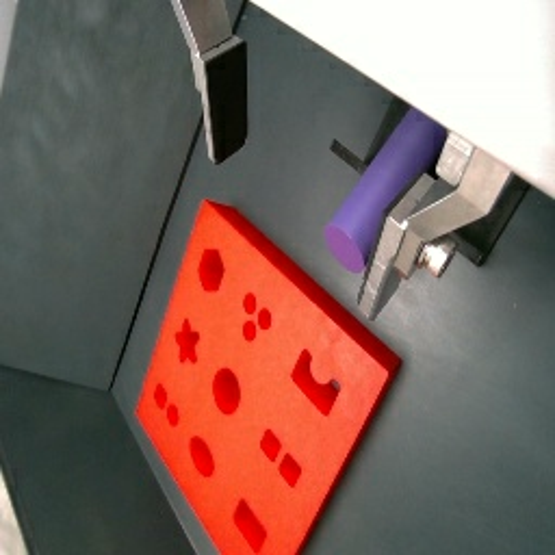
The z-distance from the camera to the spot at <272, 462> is 12.6 inches.
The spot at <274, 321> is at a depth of 12.5 inches.
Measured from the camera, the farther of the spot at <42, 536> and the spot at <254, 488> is the spot at <42, 536>.
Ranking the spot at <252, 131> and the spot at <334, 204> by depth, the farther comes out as the spot at <252, 131>.
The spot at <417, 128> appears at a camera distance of 8.9 inches.
